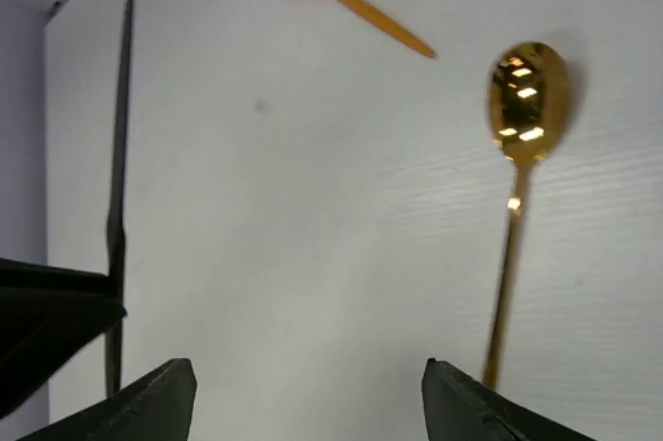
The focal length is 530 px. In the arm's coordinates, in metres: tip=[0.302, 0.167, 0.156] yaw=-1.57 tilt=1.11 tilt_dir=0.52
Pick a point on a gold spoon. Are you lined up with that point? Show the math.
Gold spoon: at (528, 88)
Where the gripper would land, going straight down: (534, 345)
Gap right in the image ~ 0.009 m
Gap up in the image ~ 0.120 m
Image right, in the arm's axes = (cos(yaw), sin(yaw)) = (cos(-1.57), sin(-1.57)) = (0.001, -1.000)
Image up, in the arm's axes = (-sin(yaw), cos(yaw)) = (1.000, 0.001)
Move = gap right * image right + gap up * image up = 0.009 * (0.001, -1.000) + 0.120 * (1.000, 0.001) = (0.120, -0.009) m
Target = tip + move = (0.302, 0.167) + (0.120, -0.009) = (0.422, 0.158) m
Distance to move = sqrt(0.120**2 + (-0.009)**2) = 0.120 m
Lined up (within 0.02 m)? 0.120 >= 0.02, so no
